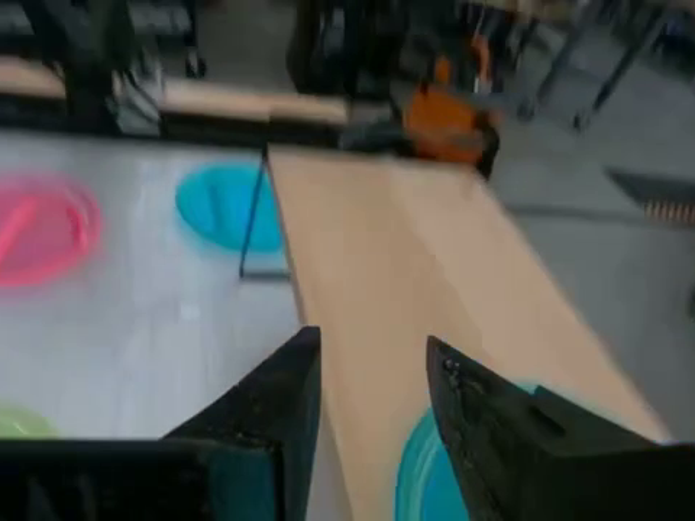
Need depth of pixel x=177, y=350 from the camera. Answer: 37.8 cm
Using depth, how far is pixel x=6, y=44 from pixel x=271, y=416? Answer: 42.9 cm
Which of these is closer to the viewer: pixel x=666, y=42 or pixel x=549, y=139? Answer: pixel x=549, y=139
How much farther from the camera is pixel x=594, y=281 than pixel x=588, y=350? Answer: 187.4 cm
Which is at less depth: pixel x=271, y=416 or pixel x=6, y=44? Answer: pixel x=271, y=416
